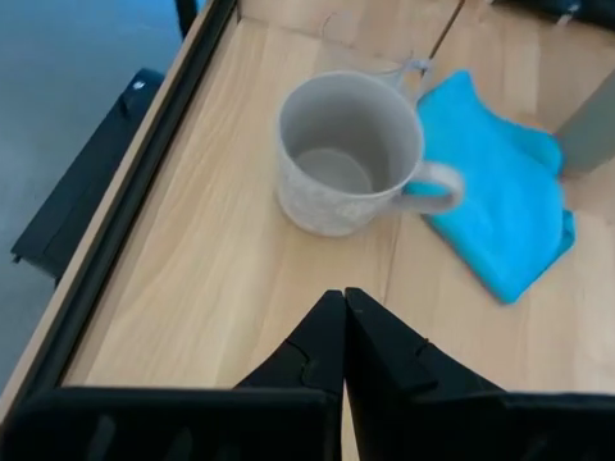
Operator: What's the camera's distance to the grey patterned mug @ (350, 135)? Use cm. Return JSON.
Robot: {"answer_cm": 35.4}
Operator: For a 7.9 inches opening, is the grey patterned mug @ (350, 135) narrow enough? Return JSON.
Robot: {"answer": true}
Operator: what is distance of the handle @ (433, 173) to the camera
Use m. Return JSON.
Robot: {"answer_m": 0.288}
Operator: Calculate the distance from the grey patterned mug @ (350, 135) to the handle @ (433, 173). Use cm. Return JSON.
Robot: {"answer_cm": 9.4}
